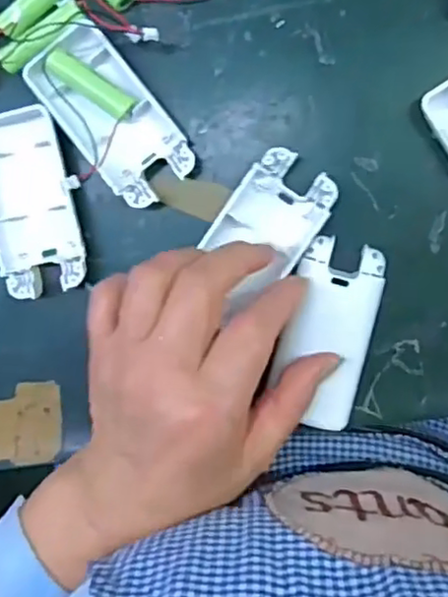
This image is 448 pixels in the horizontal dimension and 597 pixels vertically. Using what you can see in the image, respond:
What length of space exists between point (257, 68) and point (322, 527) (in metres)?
0.220

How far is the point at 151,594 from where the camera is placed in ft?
0.788

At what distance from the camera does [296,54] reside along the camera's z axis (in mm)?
317

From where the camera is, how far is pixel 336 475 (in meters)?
0.329

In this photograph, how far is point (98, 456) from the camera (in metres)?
0.299

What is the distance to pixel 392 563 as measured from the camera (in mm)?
246

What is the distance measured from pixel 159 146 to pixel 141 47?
5.2 cm

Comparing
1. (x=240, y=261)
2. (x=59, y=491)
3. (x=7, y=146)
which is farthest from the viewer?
(x=7, y=146)

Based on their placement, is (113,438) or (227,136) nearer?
(113,438)

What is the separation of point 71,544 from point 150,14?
0.845 feet

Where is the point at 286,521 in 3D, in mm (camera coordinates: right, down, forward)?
(27, 91, 273)

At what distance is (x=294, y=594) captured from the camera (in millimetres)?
238

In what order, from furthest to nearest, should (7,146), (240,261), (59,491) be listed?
(7,146) > (59,491) > (240,261)

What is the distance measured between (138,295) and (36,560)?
0.413ft

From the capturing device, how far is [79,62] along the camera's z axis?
0.325 meters

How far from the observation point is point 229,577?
24.4 cm

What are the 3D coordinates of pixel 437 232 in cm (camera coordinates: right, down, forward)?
(11.0, -3.4, 31.8)

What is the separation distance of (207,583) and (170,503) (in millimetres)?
44

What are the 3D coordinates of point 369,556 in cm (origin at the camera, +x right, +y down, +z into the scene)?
(5.7, 9.8, 25.2)

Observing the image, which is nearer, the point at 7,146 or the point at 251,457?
the point at 251,457

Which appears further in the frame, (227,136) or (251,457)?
(227,136)

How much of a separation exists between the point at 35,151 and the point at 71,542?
0.197m

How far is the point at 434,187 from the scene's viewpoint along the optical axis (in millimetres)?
314
